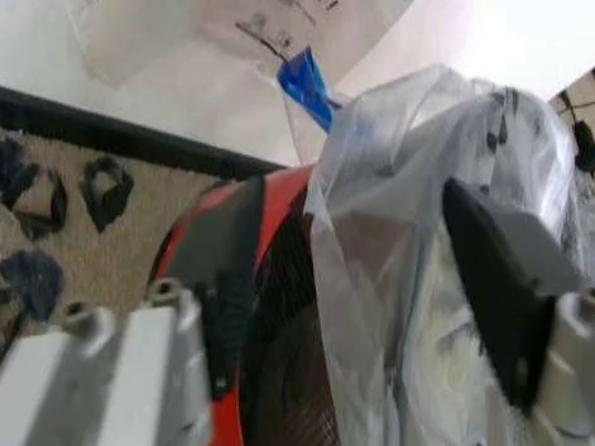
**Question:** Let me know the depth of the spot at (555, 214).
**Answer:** Around 23 centimetres

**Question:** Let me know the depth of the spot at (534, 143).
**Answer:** Around 21 centimetres

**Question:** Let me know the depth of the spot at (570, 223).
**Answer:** Around 24 centimetres

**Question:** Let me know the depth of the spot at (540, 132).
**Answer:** Around 21 centimetres

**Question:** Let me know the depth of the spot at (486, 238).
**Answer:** Around 10 centimetres

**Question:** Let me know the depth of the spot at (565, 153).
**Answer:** Around 22 centimetres

